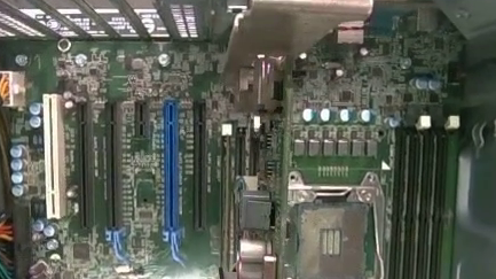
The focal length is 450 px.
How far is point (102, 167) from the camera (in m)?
0.320
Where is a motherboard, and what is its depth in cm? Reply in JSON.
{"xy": [143, 164], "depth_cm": 32.1}
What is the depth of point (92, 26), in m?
0.279
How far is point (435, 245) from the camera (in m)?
0.327
